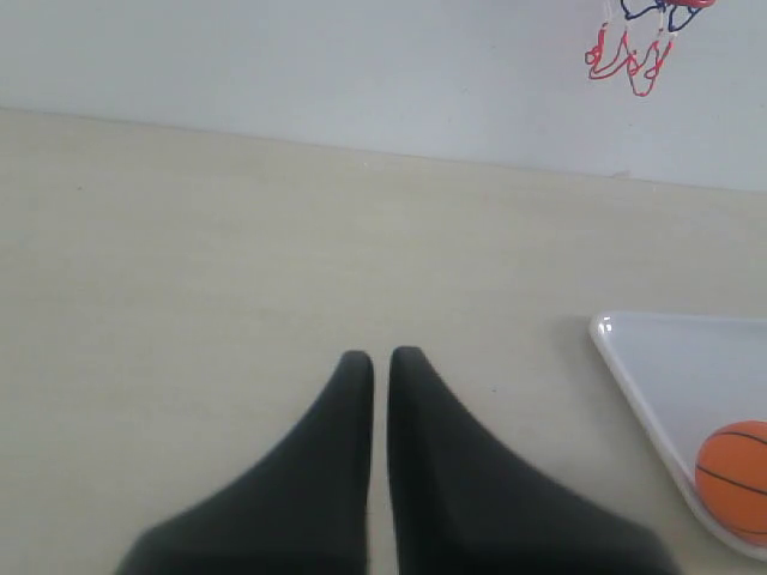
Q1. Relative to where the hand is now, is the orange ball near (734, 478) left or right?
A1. right

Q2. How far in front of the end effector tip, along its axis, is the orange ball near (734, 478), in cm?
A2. 14.5

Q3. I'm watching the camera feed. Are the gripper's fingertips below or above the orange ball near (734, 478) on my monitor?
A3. above

